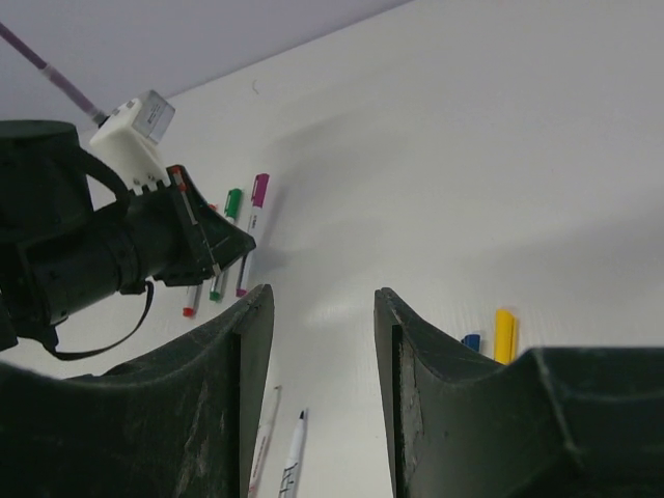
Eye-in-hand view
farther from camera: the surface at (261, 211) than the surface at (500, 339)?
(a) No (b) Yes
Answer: b
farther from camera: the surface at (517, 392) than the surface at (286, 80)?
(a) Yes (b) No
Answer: b
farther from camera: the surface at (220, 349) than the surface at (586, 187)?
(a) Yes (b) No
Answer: b
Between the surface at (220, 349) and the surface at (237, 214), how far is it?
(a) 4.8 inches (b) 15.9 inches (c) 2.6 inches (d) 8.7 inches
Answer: b
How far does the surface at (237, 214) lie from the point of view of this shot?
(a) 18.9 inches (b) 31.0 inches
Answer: a
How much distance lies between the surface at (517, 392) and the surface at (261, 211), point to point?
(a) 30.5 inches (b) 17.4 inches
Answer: b
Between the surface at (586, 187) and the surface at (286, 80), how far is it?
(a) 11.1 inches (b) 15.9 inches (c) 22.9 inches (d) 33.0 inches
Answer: b
